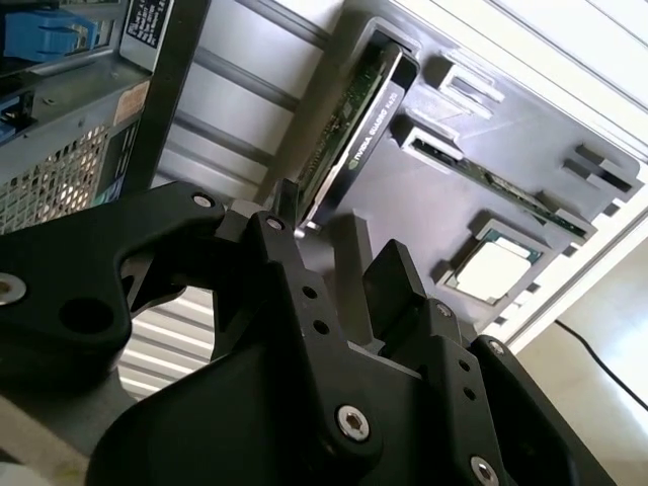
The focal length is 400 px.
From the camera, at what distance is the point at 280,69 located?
9.01 inches

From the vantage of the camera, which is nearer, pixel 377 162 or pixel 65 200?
pixel 65 200

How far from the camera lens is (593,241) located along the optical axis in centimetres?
29.6

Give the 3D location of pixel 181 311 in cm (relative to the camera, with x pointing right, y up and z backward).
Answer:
(-11.6, -5.7, -32.7)

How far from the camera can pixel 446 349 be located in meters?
0.094

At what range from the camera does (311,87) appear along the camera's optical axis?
23.3cm

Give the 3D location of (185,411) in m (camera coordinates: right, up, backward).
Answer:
(-0.020, -0.025, -0.058)

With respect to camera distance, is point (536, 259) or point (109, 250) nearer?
point (109, 250)

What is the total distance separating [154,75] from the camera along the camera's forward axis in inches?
8.33

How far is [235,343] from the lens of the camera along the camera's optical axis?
9.3 centimetres

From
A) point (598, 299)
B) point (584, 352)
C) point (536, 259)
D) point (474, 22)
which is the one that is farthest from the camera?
point (584, 352)

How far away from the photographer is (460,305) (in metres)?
0.317

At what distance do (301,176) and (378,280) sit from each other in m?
0.098

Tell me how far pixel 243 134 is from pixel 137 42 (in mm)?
74

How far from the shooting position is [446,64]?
0.695ft

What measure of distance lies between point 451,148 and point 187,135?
159 millimetres

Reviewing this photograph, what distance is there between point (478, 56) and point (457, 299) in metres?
0.175
